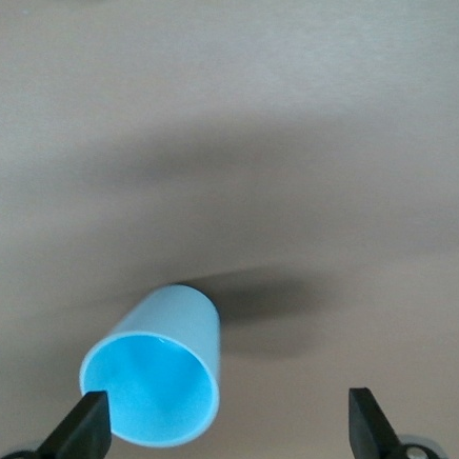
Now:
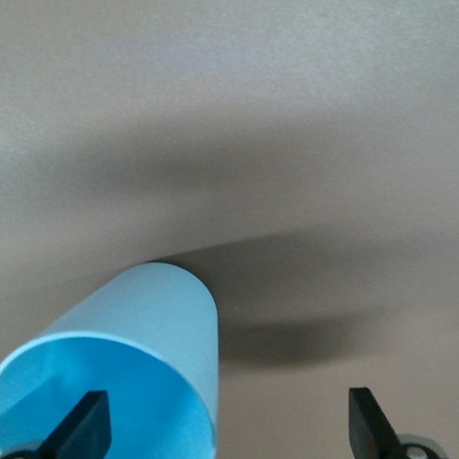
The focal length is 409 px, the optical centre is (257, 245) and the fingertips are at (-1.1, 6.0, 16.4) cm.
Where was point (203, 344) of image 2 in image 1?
[211, 340]
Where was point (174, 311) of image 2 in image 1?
[193, 319]
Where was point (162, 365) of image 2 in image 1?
[182, 355]
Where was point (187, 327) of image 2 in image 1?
[201, 330]
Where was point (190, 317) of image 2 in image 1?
[202, 323]
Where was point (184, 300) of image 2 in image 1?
[197, 311]
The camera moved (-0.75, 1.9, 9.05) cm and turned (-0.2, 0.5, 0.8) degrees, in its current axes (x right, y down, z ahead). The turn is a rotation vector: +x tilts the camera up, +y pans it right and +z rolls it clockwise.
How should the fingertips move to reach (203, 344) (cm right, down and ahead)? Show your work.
Same point in image 1: (211, 340)
Lens distortion: small
With the camera's turn undone = (211, 340) rotated by (0.2, -0.5, -0.8) degrees = (209, 339)
Shift in x = 209 - 203 = 6 px, too small to triangulate
Depth: about 15.4 cm
Right of the camera = (x - centre x) * depth / focal length = (203 - 257) * 15.4 / 409 = -2.0 cm
Down from the camera = (y - centre y) * depth / focal length = (344 - 245) * 15.4 / 409 = 3.7 cm
Offset = (right, down, depth) - fingertips = (-2.0, 3.7, 15.4) - (-1.1, 6.0, 16.4) = (-0.9, -2.3, -1.0) cm
Is that point where the fingertips would close? no
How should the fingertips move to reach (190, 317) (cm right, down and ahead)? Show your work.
Same point in image 1: (202, 323)
Lens distortion: small, but there's too little parallax to triangulate reliably
Depth: about 16.1 cm
Right of the camera = (x - centre x) * depth / focal length = (190 - 257) * 16.1 / 409 = -2.6 cm
Down from the camera = (y - centre y) * depth / focal length = (317 - 245) * 16.1 / 409 = 2.8 cm
Offset = (right, down, depth) - fingertips = (-2.6, 2.8, 16.1) - (-1.1, 6.0, 16.4) = (-1.5, -3.2, -0.3) cm
Is that point where the fingertips would close? no
